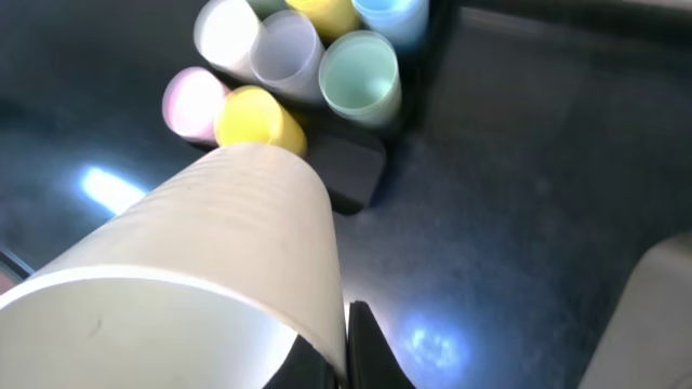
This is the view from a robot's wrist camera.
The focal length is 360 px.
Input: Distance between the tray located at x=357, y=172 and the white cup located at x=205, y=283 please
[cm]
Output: Somewhere around 35.2 cm.
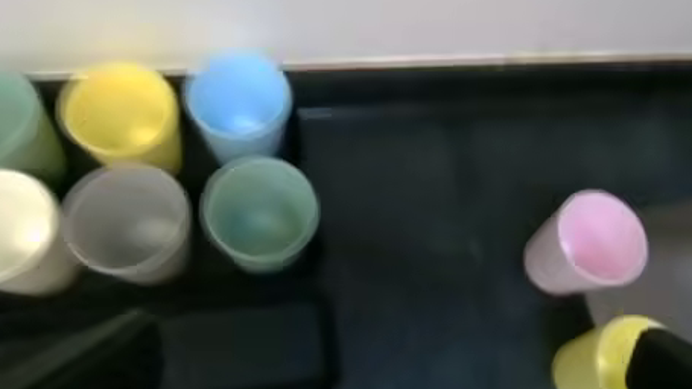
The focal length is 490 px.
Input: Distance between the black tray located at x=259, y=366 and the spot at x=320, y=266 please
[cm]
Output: Somewhere around 9.1 cm.
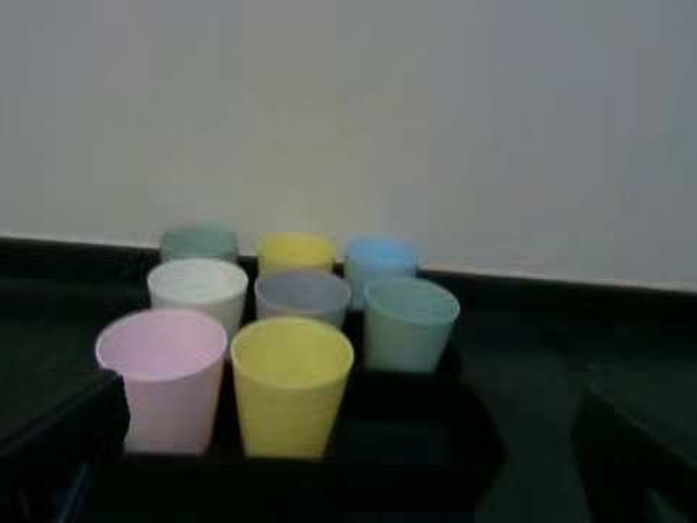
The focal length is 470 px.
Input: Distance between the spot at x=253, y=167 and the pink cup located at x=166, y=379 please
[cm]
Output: Somewhere around 27.0 cm.
